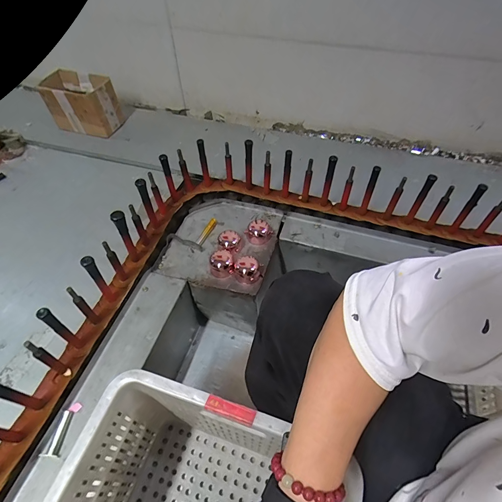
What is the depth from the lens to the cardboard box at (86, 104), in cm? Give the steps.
Opposite edges: (39, 94), (122, 110)
True span across the view: about 28.1 cm
Span in the image = sqrt((122 - 39)^2 + (110 - 94)^2) = 85 px
Focal length: about 320 px
Distance from the camera = focal length * true span / span in the image = 320 * 28.1 / 85 = 105.8 cm
